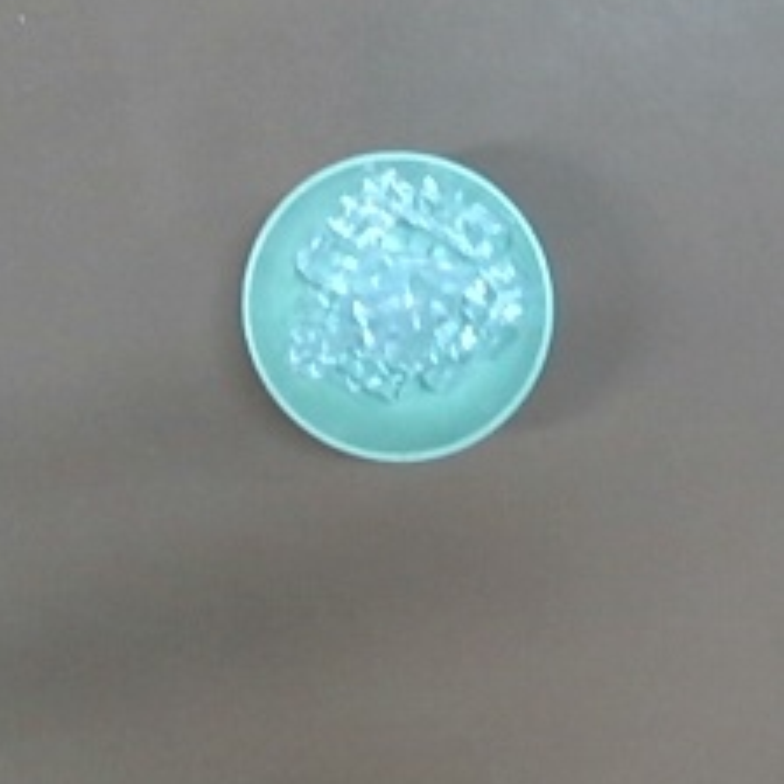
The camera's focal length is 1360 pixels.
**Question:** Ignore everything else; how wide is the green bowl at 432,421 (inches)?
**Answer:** 5.3

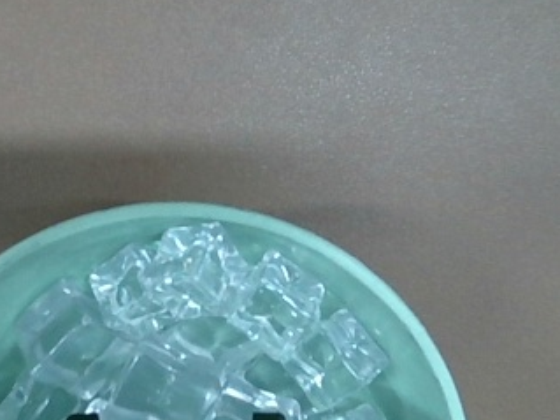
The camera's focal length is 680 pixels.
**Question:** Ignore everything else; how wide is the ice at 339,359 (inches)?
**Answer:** 0.9

